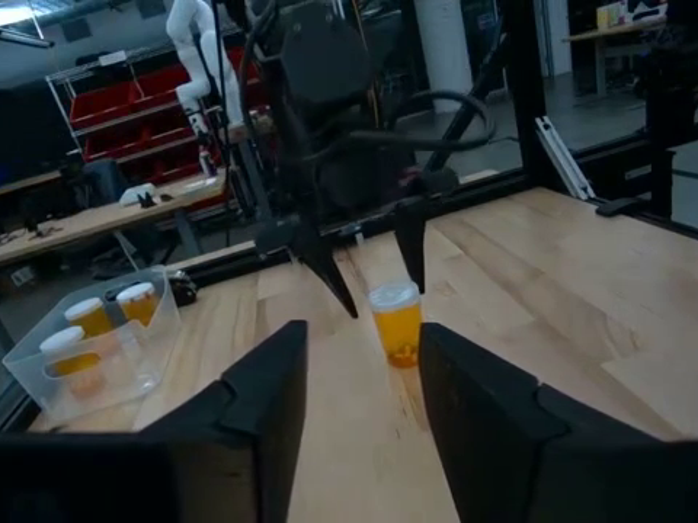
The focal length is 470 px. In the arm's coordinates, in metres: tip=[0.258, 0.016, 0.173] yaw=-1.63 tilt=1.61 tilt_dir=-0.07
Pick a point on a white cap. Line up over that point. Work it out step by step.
White cap: at (394, 297)
Going straight down, the gripper lands: below the image
Offset right in the image: about 0.014 m
Offset up in the image: about 0.273 m
Image right, in the arm's axes = (cos(yaw), sin(yaw)) = (cos(-1.63), sin(-1.63)) = (-0.059, -0.998)
Image up, in the arm's axes = (-sin(yaw), cos(yaw)) = (0.998, -0.059)
Move = offset right * image right + offset up * image up = 0.014 * (-0.059, -0.998) + 0.273 * (0.998, -0.059) = (0.272, -0.030) m
Goal = tip + move = (0.258, 0.016) + (0.272, -0.030) = (0.530, -0.014) m
Length of the move = sqrt(0.272^2 + (-0.030)^2) = 0.274 m
Already lined up (within 0.02 m)? 0.274 >= 0.02, so no
